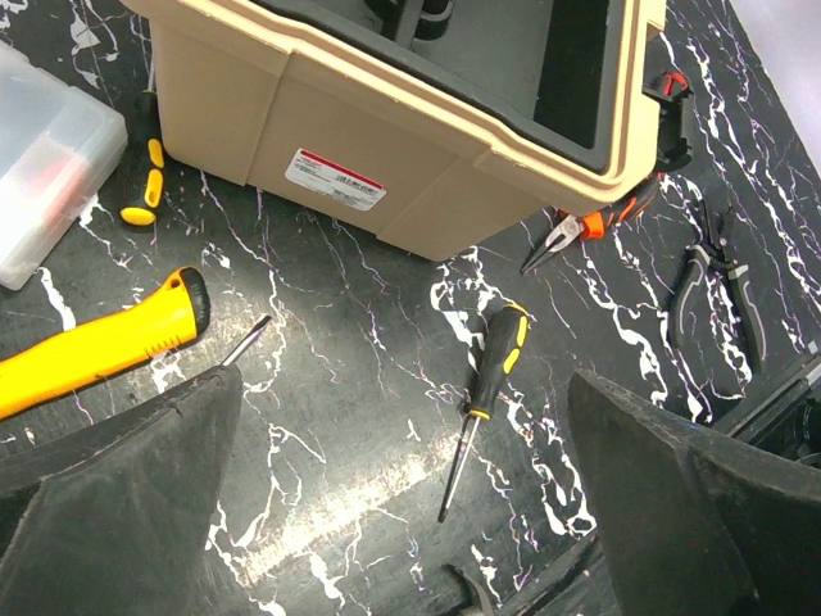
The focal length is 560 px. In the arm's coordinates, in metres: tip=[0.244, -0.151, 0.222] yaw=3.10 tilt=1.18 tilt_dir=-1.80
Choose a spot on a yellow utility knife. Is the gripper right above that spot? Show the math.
Yellow utility knife: pixel (116, 340)
Where the gripper would land: (261, 423)
Gap right in the image ≈ -0.083 m
Gap up in the image ≈ 0.040 m
Image right, in the arm's axes = (cos(yaw), sin(yaw)) = (cos(3.10), sin(3.10)) = (-0.999, 0.042)
Image up, in the arm's axes = (-sin(yaw), cos(yaw)) = (-0.042, -0.999)
Move = gap right · image right + gap up · image up = -0.083 · (-0.999, 0.042) + 0.040 · (-0.042, -0.999) = (0.081, -0.043) m
Goal = tip + move = (0.244, -0.151) + (0.081, -0.043) = (0.325, -0.194) m
Distance to move = √(0.081² + (-0.043)²) = 0.092 m
Lined up (within 0.02 m)? 0.092 ≥ 0.02, so no
